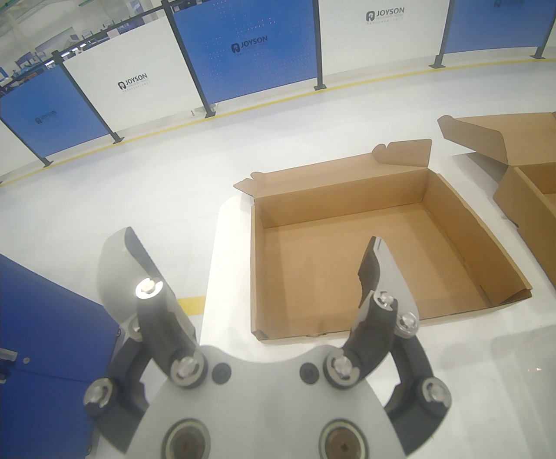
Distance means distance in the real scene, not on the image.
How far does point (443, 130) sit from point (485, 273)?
0.397m

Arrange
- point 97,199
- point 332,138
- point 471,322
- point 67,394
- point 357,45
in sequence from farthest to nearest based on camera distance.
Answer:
1. point 357,45
2. point 97,199
3. point 332,138
4. point 67,394
5. point 471,322

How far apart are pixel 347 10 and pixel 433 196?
2903 millimetres

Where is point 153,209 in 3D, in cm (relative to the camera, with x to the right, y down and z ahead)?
(-100.5, -17.0, 178.0)

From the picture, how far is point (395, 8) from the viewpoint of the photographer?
200.1 cm

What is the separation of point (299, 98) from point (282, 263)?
9.459 ft

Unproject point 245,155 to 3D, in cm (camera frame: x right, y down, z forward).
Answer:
(-23.9, -71.4, 201.5)

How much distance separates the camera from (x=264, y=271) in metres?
0.346

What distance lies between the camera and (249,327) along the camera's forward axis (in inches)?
12.14

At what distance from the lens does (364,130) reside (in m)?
1.867

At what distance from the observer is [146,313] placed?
0.078m

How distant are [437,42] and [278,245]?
3.536m

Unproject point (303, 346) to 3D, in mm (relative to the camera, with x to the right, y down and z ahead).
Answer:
(46, 161, 282)

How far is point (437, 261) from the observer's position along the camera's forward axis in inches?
11.95

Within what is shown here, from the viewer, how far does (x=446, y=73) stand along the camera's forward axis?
2.281 metres

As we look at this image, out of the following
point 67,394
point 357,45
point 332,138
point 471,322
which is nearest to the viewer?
point 471,322

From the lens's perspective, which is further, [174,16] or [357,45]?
[357,45]

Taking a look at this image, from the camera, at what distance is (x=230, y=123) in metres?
2.581

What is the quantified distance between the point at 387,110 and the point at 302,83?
125.0 centimetres

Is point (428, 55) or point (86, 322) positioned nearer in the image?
point (86, 322)

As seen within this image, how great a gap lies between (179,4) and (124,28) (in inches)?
27.93

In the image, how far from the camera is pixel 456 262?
0.969 ft

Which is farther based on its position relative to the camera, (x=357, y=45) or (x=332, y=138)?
(x=357, y=45)
